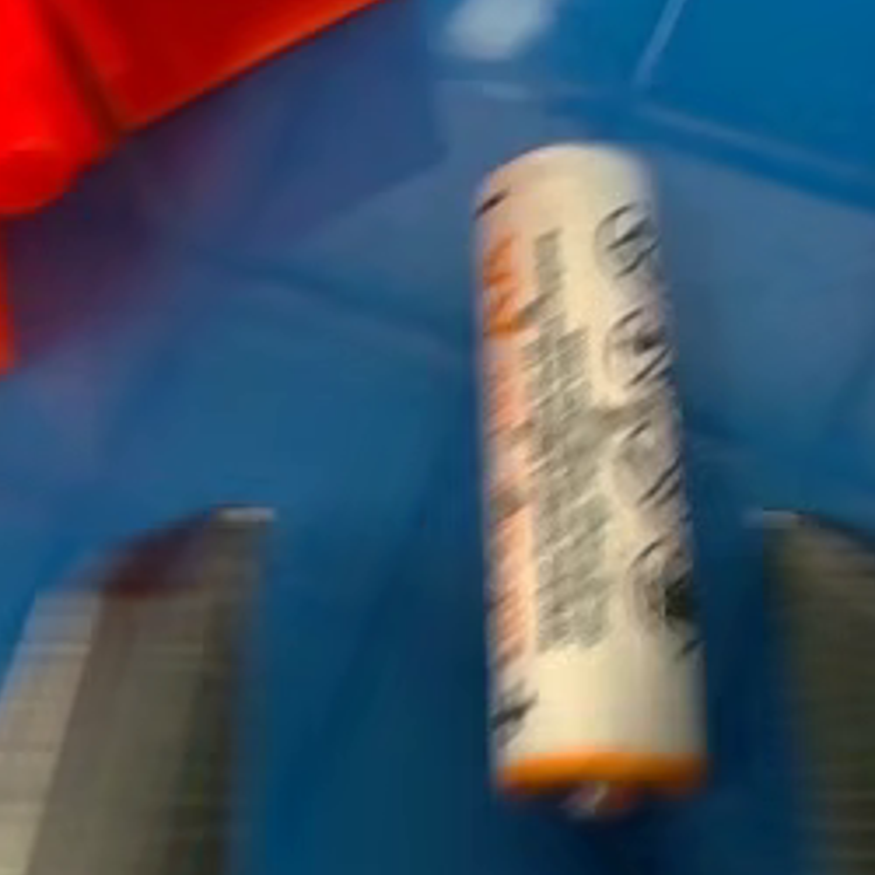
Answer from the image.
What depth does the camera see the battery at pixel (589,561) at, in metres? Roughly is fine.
0.10 metres.

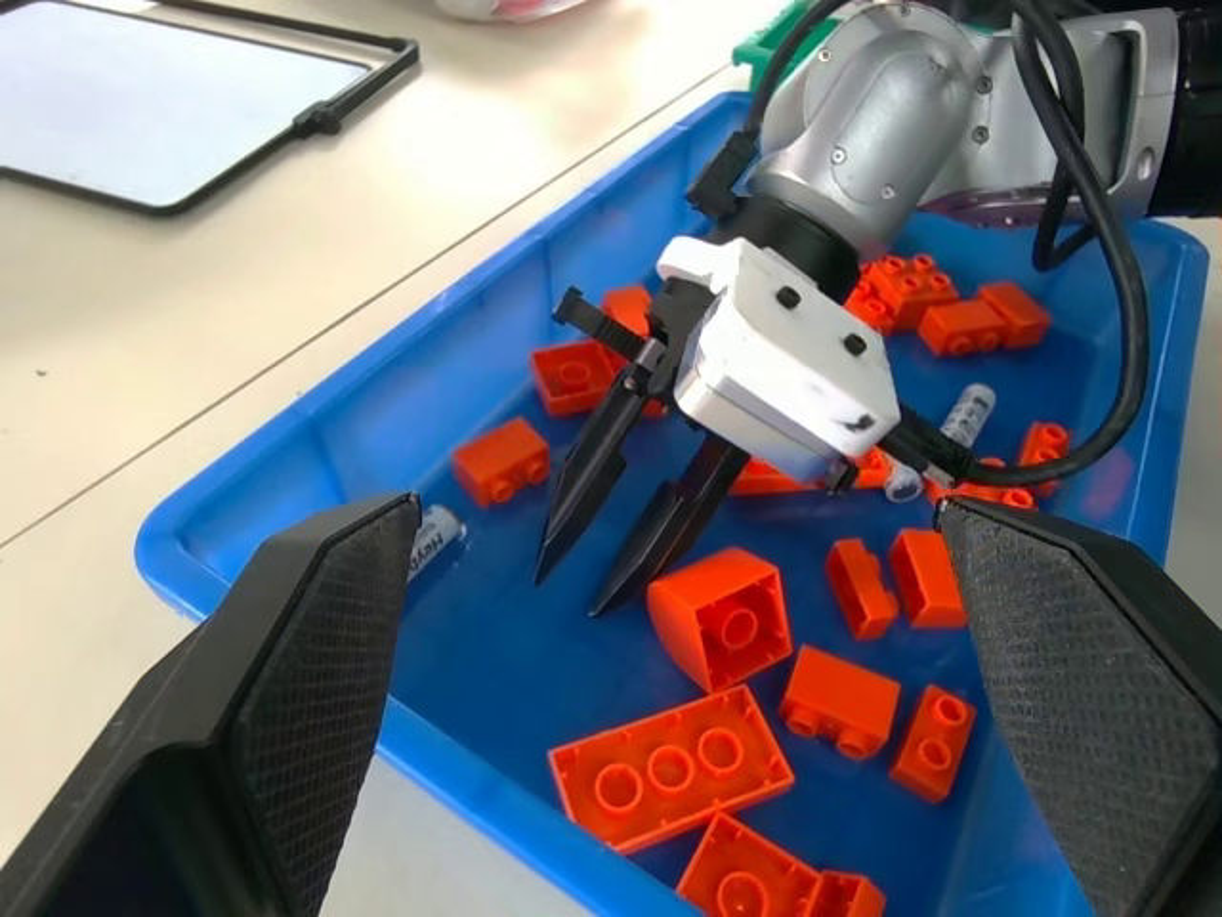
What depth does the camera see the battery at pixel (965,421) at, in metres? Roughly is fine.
0.28 metres.

